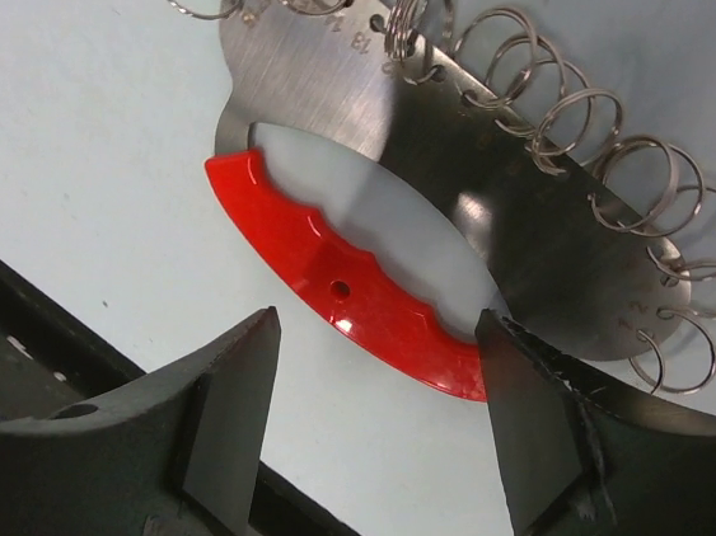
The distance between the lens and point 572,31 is 4 in.
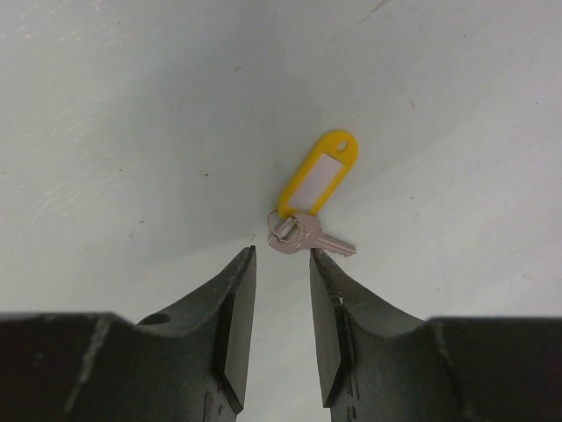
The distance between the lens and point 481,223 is 8 in.
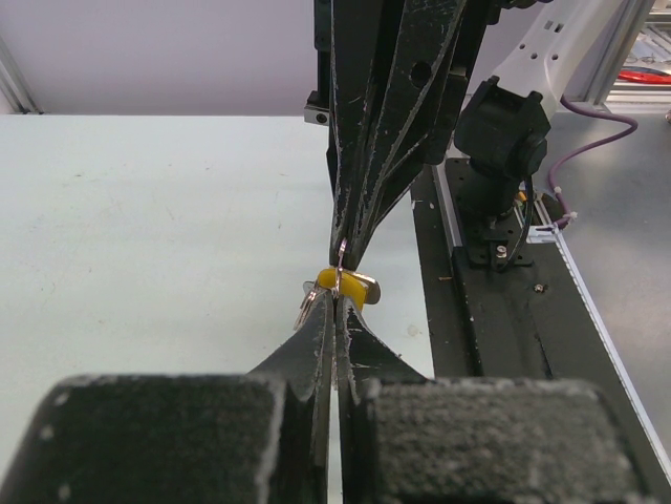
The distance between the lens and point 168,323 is 16 in.
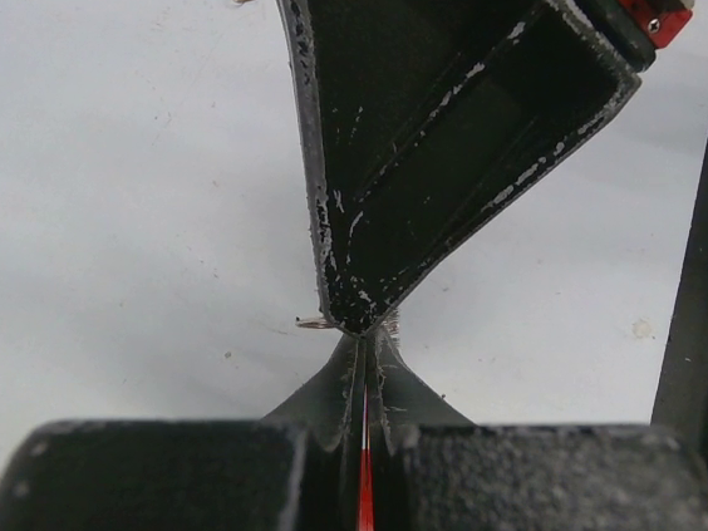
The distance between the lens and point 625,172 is 13 in.
